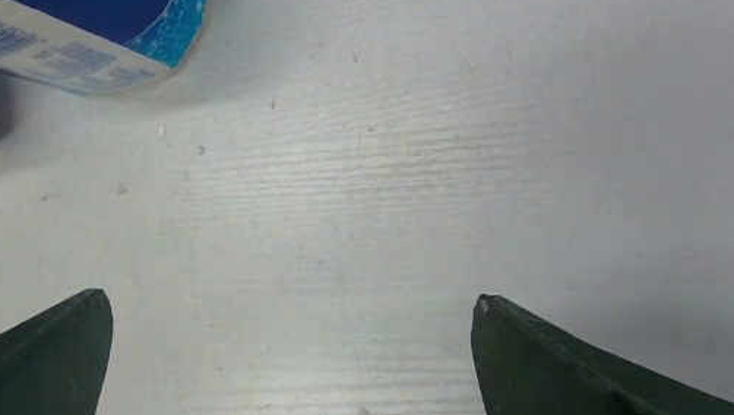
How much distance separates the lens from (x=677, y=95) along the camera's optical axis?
229 millimetres

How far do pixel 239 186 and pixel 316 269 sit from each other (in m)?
0.049

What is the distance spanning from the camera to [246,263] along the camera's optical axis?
265 mm

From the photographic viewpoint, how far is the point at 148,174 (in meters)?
0.278

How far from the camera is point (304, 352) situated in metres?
0.258

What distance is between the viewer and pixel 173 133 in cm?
27.5

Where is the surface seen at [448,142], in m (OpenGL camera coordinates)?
(0.030, 0.025, -0.247)

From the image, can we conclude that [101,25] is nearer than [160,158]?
Yes

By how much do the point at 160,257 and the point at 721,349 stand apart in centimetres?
21.9

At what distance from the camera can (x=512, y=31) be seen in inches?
9.55

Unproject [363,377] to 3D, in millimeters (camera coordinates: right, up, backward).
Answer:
(-2, -68, -252)

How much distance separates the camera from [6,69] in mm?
223

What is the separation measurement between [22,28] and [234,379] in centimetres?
15.8

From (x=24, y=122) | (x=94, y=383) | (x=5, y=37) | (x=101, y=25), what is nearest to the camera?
(x=94, y=383)

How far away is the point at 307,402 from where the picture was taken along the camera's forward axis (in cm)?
25.7

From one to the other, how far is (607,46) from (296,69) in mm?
117

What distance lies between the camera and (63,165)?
0.289 metres

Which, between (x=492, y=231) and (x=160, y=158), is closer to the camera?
(x=492, y=231)

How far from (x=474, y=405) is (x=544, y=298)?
0.157 feet

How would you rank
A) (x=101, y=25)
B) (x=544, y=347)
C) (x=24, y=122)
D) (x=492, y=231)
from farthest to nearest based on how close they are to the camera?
(x=24, y=122) → (x=492, y=231) → (x=101, y=25) → (x=544, y=347)

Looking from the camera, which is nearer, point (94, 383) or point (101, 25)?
point (94, 383)

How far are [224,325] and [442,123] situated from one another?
123mm

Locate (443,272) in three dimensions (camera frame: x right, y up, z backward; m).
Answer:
(0.029, -0.025, -0.246)
